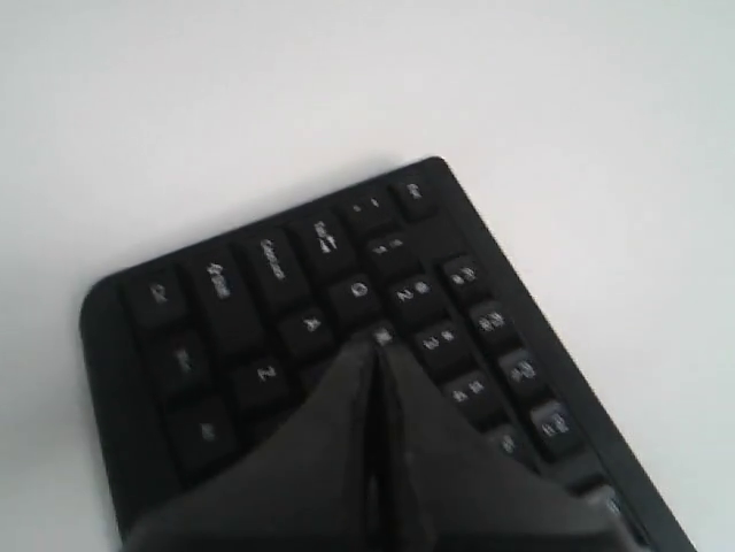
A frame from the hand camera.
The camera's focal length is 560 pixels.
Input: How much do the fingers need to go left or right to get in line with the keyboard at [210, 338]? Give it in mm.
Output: That's 51 mm to the left.
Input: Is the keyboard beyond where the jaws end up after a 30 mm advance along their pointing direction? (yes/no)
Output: Yes.
